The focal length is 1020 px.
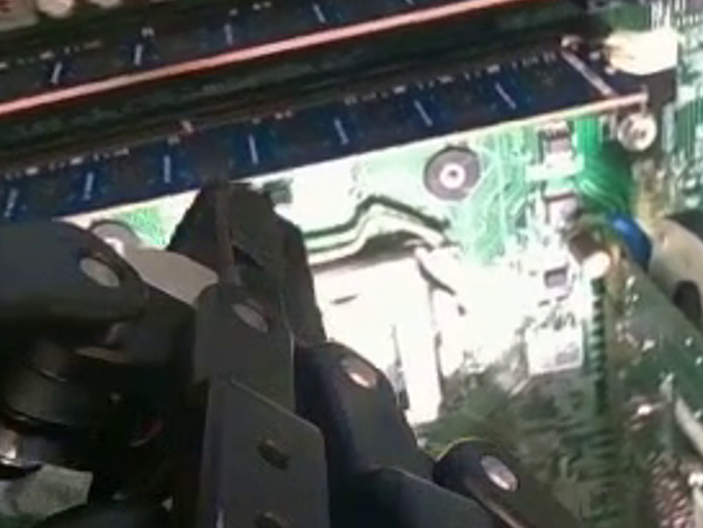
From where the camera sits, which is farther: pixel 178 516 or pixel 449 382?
pixel 449 382

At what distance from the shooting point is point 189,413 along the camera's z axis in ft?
0.308

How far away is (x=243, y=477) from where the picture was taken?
85 millimetres

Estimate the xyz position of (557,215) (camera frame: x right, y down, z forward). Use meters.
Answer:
(0.044, -0.011, 0.231)

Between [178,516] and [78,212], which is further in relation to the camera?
[78,212]

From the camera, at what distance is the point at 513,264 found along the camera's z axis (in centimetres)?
23.6

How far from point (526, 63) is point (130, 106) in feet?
0.248

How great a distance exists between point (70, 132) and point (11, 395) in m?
0.105

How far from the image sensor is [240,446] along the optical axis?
0.291 feet

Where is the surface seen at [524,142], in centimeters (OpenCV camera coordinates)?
(3.6, -2.5, 22.2)

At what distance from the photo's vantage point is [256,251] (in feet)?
0.454

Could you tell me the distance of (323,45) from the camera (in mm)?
192

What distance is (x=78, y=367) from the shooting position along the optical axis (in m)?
0.103

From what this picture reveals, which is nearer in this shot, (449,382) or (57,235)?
(57,235)

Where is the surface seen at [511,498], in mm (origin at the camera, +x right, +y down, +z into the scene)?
(17, 25, 113)

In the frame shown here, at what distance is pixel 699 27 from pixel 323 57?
78 mm

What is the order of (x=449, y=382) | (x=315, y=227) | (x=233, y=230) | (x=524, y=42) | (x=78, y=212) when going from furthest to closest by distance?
(x=449, y=382) → (x=315, y=227) → (x=524, y=42) → (x=78, y=212) → (x=233, y=230)

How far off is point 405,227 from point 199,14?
0.068 m

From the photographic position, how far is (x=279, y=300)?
0.129 m

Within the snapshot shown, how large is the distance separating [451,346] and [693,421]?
0.058m

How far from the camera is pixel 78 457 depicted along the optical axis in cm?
10.5

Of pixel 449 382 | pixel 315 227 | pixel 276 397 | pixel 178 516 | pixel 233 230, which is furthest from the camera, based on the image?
pixel 449 382

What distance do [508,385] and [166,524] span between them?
17.7 centimetres
